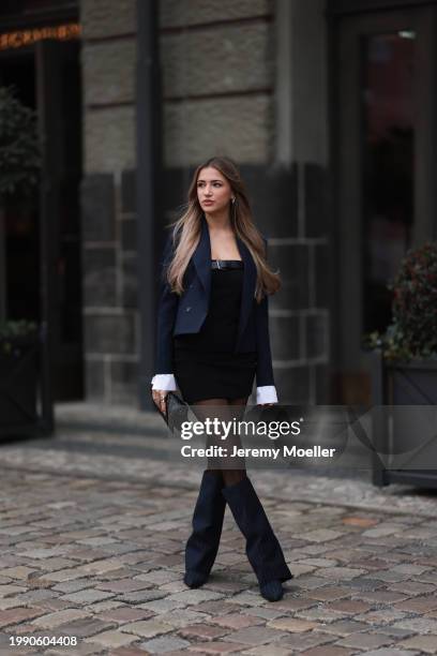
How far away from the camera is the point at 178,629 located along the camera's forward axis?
9.65 meters

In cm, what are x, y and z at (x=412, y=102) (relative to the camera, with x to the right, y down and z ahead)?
(147, -170, 1933)

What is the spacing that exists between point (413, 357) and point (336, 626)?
4685mm

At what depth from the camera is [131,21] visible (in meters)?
20.7

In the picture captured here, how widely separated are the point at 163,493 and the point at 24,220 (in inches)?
367

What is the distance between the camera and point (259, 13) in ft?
63.2

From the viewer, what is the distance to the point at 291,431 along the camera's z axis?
35.9 feet

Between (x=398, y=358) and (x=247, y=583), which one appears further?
(x=398, y=358)

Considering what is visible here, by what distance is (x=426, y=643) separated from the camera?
30.3ft

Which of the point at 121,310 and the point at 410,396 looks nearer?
the point at 410,396

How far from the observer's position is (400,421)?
14281 millimetres

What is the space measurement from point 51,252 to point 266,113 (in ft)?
6.35

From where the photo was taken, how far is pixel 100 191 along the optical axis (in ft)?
69.8

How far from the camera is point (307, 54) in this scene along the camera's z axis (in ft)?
64.1

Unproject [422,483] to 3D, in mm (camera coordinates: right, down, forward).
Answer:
(1123, 858, 14102)

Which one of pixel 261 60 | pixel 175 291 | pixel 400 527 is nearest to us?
pixel 175 291

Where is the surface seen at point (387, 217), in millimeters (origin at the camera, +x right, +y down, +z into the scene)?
(1312, -862, 19922)

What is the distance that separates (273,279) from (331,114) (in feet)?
31.0

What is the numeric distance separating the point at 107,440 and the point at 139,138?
277cm

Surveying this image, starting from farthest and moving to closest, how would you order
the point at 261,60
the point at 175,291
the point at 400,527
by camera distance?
the point at 261,60 → the point at 400,527 → the point at 175,291

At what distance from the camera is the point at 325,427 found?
12.7 m

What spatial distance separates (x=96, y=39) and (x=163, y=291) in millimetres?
10746

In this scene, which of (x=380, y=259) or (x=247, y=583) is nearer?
(x=247, y=583)
